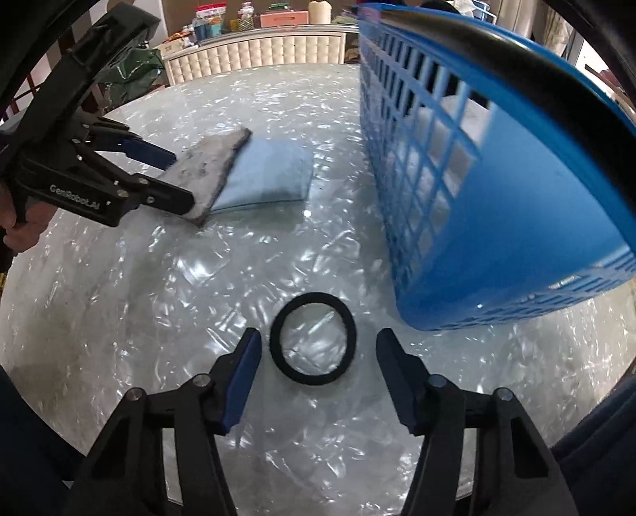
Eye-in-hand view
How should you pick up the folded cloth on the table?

Pinch all its layers together gently at an edge and lift slowly so it stays folded.

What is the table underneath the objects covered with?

The table is covered with a shiny, clear, crinkled plastic sheet.

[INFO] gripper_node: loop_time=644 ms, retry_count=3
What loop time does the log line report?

644 ms

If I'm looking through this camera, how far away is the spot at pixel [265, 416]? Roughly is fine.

approximately 4 inches

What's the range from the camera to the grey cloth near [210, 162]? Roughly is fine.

approximately 6 inches

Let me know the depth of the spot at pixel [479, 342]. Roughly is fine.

approximately 5 inches

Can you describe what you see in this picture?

A black gripper is over a round, plastic-covered table holding a black ring, folded cloths and a blue plastic basket, while another hand-held gripper reaches in from the left.

